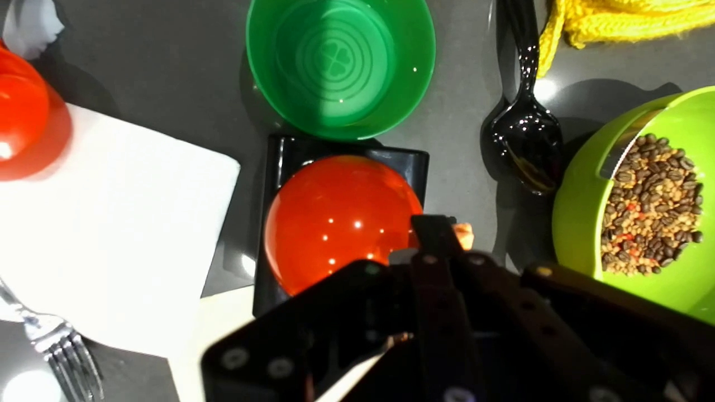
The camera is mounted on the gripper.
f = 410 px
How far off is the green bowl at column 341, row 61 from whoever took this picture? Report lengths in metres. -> 0.299 m
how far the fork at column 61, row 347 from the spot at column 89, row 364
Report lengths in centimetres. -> 2.2 cm
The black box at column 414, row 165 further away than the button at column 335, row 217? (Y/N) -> Y
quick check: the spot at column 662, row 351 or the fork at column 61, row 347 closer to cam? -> the spot at column 662, row 351
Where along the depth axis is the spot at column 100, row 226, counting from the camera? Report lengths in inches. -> 11.1 in
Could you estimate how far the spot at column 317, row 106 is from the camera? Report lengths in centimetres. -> 29.9 cm
